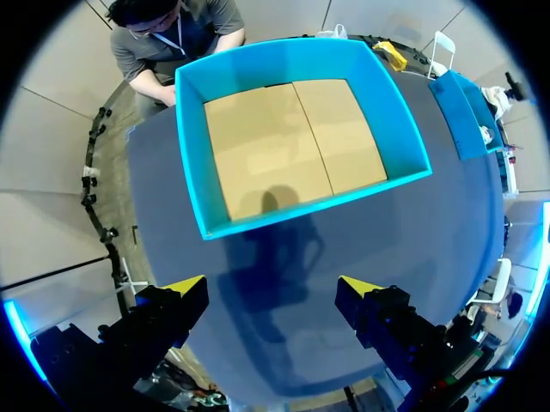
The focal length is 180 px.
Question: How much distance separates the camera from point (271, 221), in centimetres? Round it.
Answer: 21cm

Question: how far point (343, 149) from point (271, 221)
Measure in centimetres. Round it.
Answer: 25cm

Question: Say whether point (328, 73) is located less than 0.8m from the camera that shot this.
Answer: Yes

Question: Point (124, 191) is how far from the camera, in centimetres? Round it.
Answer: 110cm

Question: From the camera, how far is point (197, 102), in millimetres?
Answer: 296mm

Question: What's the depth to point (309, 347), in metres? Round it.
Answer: 0.36m

